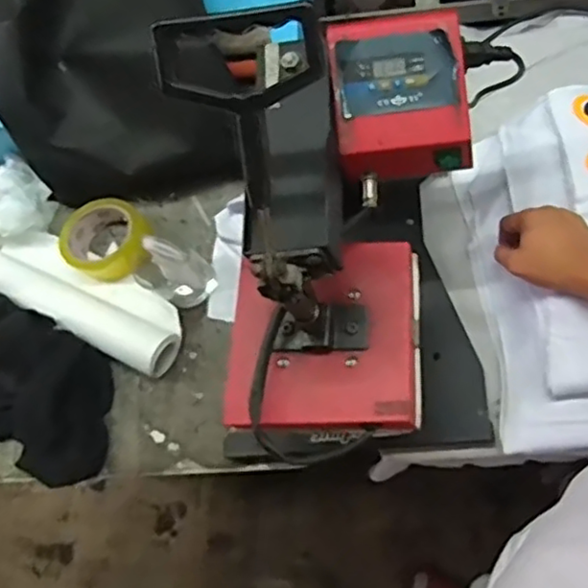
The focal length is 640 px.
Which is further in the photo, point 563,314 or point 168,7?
point 168,7

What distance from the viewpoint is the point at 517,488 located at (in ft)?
4.175

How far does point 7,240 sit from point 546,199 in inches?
27.67

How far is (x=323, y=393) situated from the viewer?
56.6 cm

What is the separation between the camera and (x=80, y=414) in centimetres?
80.6

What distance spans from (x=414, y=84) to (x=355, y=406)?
279 mm

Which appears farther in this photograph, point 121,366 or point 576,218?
point 121,366

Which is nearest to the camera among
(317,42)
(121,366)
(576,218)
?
(317,42)

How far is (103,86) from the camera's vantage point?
2.701 ft

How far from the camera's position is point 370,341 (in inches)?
22.52

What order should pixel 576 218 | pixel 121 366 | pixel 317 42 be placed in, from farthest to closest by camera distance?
pixel 121 366 → pixel 576 218 → pixel 317 42

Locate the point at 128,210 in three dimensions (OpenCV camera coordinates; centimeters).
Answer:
(-20.6, -11.4, 85.6)

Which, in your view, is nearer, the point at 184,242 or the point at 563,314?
the point at 563,314

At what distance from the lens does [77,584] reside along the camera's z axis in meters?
1.615

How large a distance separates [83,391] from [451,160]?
50.7 centimetres

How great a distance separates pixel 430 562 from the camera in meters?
1.385

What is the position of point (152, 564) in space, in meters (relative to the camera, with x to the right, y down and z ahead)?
(-0.284, 0.555, 1.567)

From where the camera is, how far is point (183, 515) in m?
1.567

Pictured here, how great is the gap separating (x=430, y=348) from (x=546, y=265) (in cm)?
16.8

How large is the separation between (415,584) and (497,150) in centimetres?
96.7

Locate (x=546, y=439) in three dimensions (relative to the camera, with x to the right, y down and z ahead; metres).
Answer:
(0.255, 0.143, 0.643)

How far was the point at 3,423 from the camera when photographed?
842mm

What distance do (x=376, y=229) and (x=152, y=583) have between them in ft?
3.617
